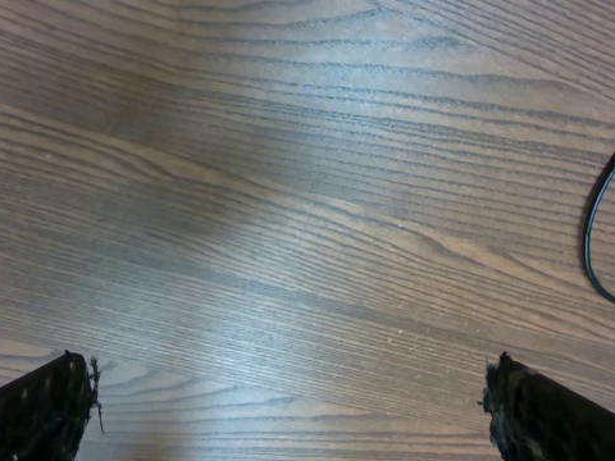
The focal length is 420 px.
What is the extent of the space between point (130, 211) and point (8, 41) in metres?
0.12

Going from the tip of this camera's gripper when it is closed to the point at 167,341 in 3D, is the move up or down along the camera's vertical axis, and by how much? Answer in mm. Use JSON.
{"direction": "down", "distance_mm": 47}

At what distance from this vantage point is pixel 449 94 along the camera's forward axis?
27.0 cm

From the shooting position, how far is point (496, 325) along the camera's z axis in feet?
1.10

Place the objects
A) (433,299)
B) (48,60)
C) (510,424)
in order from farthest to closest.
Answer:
1. (433,299)
2. (48,60)
3. (510,424)

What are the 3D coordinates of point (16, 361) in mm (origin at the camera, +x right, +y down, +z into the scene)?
(-211, 95, 292)

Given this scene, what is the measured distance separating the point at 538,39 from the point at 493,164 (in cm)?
8.2

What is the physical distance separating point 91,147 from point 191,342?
15.2 centimetres

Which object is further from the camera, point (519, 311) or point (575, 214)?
point (519, 311)

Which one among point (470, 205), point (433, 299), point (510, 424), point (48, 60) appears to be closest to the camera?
point (510, 424)

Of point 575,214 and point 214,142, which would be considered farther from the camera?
point 575,214

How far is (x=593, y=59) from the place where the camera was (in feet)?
0.90

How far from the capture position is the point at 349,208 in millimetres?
287

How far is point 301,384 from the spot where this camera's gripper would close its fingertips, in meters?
0.25

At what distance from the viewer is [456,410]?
360 millimetres

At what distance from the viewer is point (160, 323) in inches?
11.67

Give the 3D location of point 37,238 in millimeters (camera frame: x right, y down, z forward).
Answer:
(-176, 5, 265)

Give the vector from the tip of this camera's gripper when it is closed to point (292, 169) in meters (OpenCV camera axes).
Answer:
(-0.006, -0.074, 0.178)

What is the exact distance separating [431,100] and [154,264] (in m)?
0.21

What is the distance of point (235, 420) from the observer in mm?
334

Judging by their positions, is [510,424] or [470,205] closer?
[510,424]

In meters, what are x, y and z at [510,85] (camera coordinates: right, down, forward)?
(0.132, -0.095, 0.273)

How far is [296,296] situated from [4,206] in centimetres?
20.0

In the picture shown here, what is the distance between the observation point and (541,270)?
1.061ft

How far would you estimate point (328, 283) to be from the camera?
30.3 centimetres

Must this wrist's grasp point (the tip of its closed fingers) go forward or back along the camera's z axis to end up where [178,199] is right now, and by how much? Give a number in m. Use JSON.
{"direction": "forward", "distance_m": 0.174}

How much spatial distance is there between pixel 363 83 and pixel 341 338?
185 millimetres
